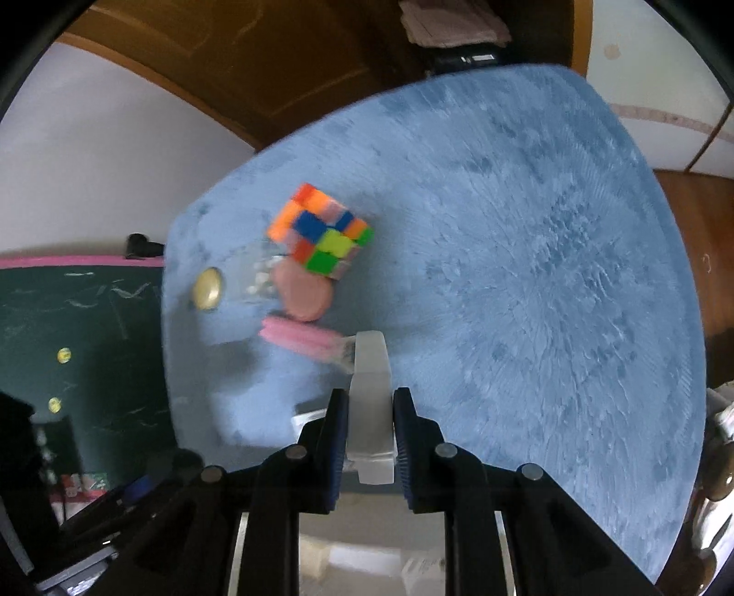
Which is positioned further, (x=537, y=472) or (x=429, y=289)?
(x=429, y=289)

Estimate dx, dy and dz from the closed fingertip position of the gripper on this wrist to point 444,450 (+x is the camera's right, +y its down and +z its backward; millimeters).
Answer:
(20, 0, 54)

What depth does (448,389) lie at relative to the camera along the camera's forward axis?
20.5 centimetres

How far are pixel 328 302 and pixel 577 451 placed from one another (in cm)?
24.6

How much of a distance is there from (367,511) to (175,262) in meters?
0.44

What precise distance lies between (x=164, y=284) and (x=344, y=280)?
360 millimetres

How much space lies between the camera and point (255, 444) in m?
0.28

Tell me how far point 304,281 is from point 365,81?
3.905ft

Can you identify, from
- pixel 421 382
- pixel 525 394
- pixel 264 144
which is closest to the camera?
pixel 525 394

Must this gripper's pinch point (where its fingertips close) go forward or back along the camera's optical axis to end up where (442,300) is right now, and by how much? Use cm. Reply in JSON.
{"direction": "forward", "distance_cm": 8.2}

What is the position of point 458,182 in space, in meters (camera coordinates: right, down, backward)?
(0.074, -0.120, -0.211)

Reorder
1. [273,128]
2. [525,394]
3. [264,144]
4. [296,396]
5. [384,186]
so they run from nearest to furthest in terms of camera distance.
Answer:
[525,394] → [384,186] → [296,396] → [273,128] → [264,144]

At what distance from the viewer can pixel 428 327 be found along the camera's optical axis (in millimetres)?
215

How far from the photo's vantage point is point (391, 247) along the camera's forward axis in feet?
0.76

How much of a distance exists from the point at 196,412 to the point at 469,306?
0.37 m

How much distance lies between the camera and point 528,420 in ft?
0.58

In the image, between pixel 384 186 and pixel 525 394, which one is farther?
pixel 384 186

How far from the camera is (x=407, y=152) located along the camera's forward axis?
23.1cm

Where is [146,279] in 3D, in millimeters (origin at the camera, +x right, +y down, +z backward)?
(-487, -97, -463)

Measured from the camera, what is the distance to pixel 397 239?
230 millimetres

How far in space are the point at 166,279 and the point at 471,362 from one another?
18.49 inches

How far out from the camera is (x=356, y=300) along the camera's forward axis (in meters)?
0.24

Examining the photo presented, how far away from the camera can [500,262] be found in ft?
0.64

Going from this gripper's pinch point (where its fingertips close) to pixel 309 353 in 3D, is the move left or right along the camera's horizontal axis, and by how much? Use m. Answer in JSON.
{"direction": "left", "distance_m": 0.054}

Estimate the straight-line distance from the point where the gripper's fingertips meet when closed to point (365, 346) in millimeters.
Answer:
35

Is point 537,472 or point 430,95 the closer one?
point 537,472

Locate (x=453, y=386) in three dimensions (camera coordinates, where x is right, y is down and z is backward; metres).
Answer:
(0.061, 0.047, -0.204)
